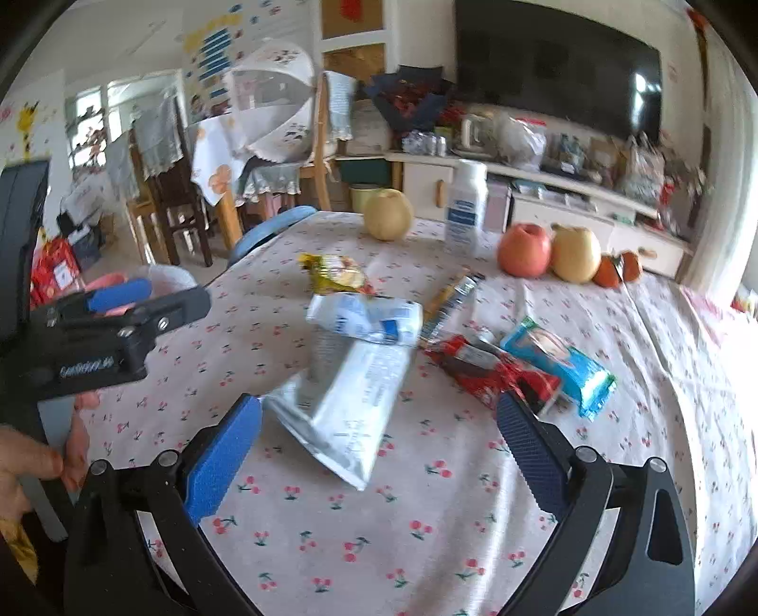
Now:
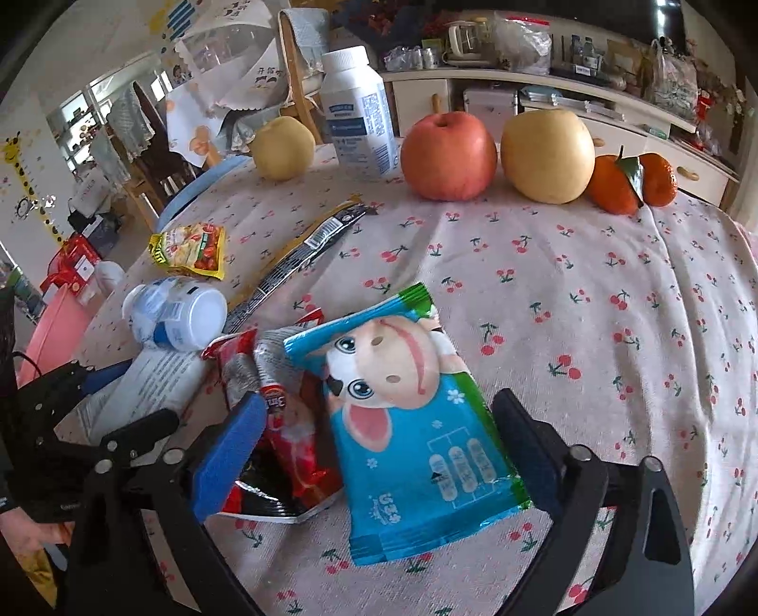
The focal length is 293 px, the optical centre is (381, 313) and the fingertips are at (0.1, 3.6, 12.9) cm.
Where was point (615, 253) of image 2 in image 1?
[610, 308]
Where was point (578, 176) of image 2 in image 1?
[592, 267]
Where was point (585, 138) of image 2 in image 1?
[597, 244]
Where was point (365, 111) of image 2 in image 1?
[478, 210]
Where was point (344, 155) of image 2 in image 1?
[453, 235]
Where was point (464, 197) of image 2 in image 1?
[534, 275]
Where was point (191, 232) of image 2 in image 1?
[348, 262]
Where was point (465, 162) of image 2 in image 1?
[541, 255]
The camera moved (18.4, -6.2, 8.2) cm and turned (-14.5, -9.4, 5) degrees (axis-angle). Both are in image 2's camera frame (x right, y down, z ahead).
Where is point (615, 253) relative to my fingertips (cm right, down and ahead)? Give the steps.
In image 1: (610, 308)
Lens distortion: too large to triangulate
Estimated depth ≈ 15.3 cm
Right of the camera ≈ 16.5 cm
Down from the camera ≈ -4.2 cm
From the fingertips = (right, down, depth) - fingertips = (16.5, -4.2, 15.3) - (0.1, 3.6, 12.9) = (16.4, -7.8, 2.4) cm
Is that point where the fingertips would close? no
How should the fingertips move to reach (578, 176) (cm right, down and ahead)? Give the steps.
In image 1: (592, 267)
Lens distortion: too large to triangulate
Estimated depth ≈ 15.9 cm
Right of the camera ≈ 14.4 cm
Down from the camera ≈ -10.0 cm
From the fingertips = (right, down, depth) - fingertips = (14.4, -10.0, 15.9) - (0.1, 3.6, 12.9) = (14.3, -13.6, 3.0) cm
Is that point where the fingertips would close? no
